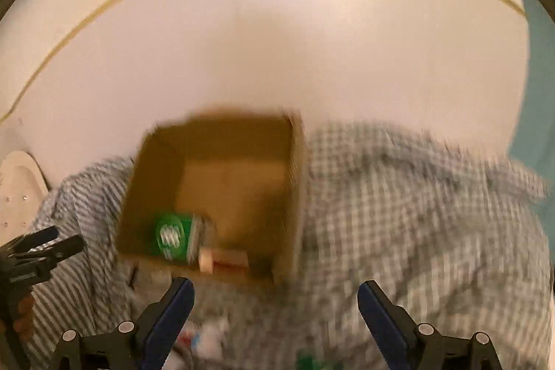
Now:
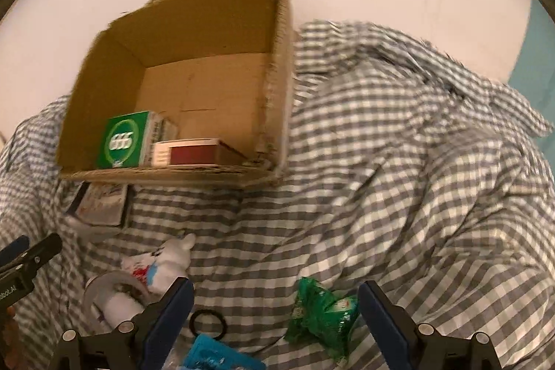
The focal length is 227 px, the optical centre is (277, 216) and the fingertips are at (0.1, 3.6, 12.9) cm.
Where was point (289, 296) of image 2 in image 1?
[292, 366]
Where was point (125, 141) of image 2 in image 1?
[174, 241]
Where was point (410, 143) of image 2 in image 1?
[402, 242]
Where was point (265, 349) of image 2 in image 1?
out of view
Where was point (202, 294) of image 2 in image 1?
[231, 360]
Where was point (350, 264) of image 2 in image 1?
[338, 343]
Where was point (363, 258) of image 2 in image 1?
[348, 338]
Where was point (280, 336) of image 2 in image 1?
out of view
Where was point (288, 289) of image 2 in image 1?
[292, 362]
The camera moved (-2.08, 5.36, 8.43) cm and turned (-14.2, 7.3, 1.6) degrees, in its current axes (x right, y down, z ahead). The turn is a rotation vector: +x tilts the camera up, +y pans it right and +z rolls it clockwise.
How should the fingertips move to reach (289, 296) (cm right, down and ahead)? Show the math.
Same point in image 1: (292, 366)
Lens distortion: too large to triangulate
Estimated depth ≈ 21.5 cm
Right of the camera ≈ 1.2 cm
Down from the camera ≈ 7.9 cm
From the fingertips = (right, down, depth) − fingertips = (1.2, 7.9, 21.5) − (0.1, 3.6, 12.9) = (1.1, 4.3, 8.6) cm
Is that point where the fingertips would close? no
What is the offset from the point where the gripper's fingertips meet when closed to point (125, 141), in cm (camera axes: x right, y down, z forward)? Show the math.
Same point in image 1: (174, 241)
Lens distortion: too large to triangulate
Estimated depth ≈ 23.8 cm
Right of the camera ≈ -20.1 cm
Down from the camera ≈ -10.0 cm
From the fingertips = (right, down, depth) − fingertips = (-20.1, -10.0, 23.8) − (0.1, 3.6, 12.9) = (-20.2, -13.6, 10.9) cm
Is that point where the fingertips would close? no
